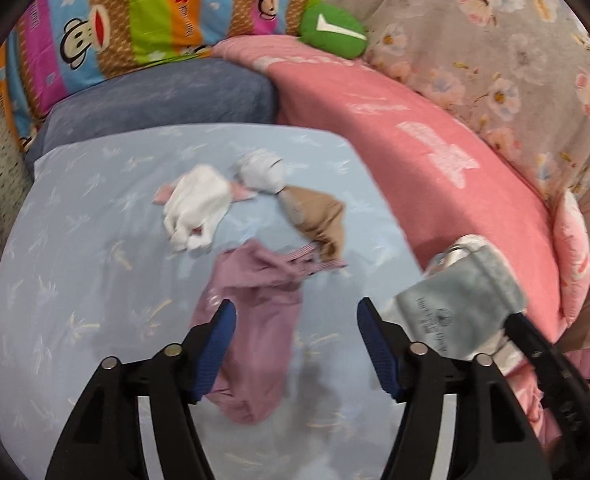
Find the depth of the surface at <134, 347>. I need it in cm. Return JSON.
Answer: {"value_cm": 17}
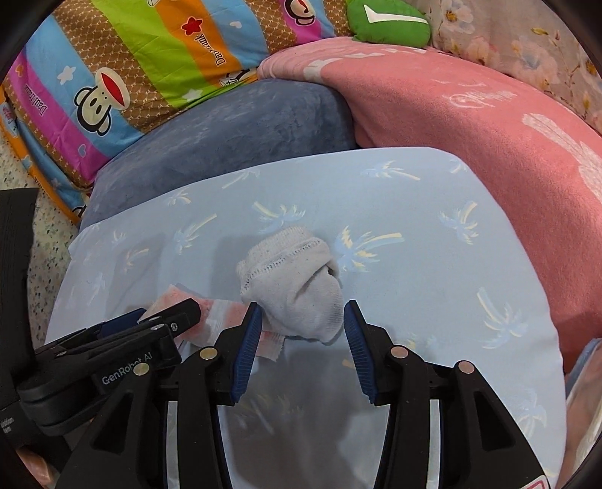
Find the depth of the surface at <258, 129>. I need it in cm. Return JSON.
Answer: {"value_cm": 43}
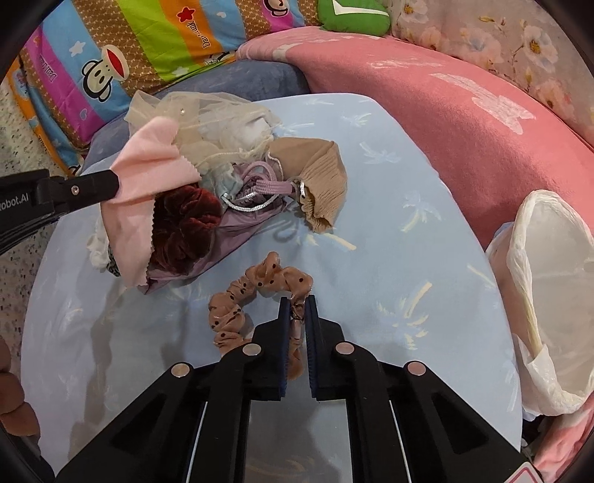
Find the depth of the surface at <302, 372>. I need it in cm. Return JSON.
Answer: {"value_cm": 13}
